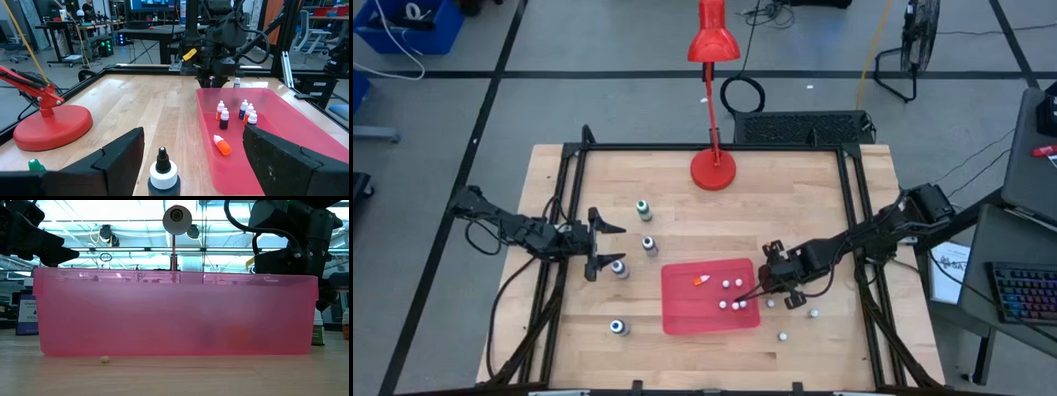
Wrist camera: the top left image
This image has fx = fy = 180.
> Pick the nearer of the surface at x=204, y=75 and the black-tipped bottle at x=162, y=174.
the black-tipped bottle at x=162, y=174
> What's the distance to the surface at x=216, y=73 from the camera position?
0.445 m
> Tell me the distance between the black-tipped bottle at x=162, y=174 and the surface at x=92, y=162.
0.124 m
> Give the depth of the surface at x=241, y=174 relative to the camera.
0.237 m
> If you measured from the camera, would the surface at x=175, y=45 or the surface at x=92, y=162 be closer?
the surface at x=92, y=162
